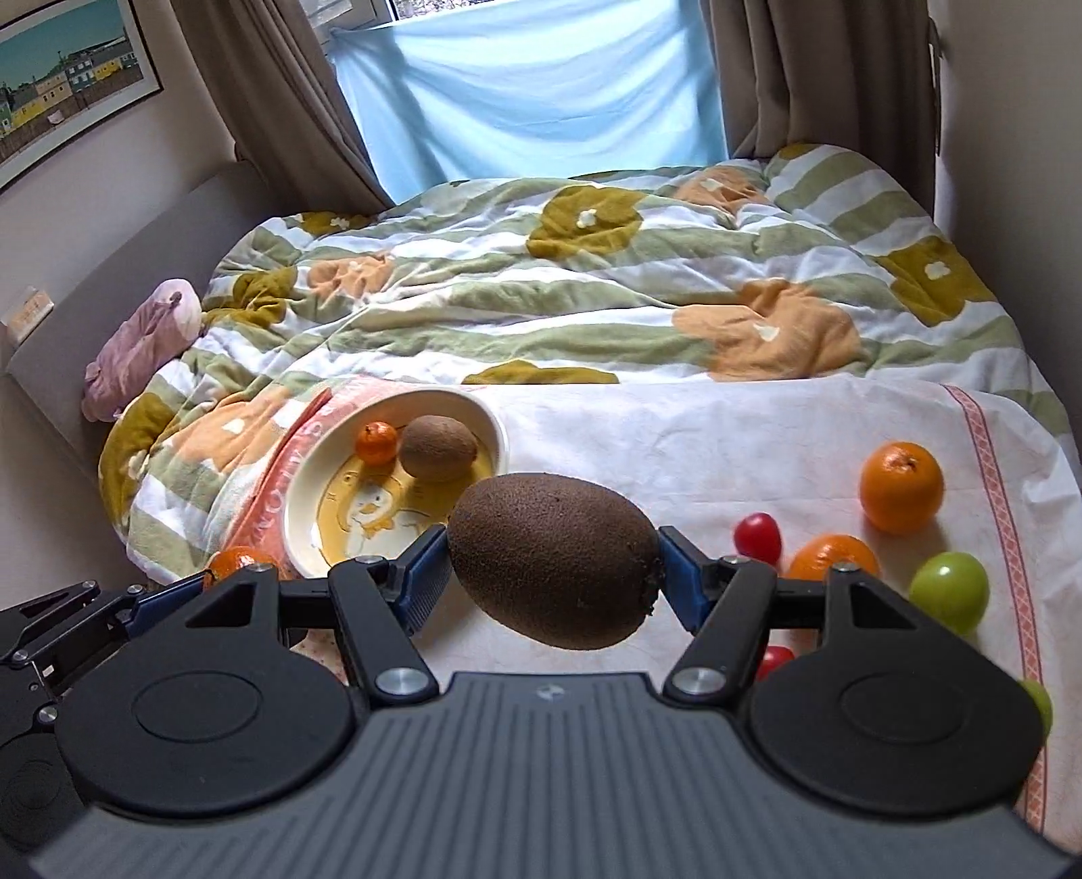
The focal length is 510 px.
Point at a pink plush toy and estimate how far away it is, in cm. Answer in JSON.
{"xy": [167, 322], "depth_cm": 91.4}
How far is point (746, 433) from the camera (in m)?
0.365
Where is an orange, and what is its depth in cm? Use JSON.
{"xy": [899, 477], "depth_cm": 25.3}
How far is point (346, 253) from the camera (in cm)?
120.4
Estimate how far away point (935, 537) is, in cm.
25.8
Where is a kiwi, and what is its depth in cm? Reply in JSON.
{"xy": [558, 556], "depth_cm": 11.5}
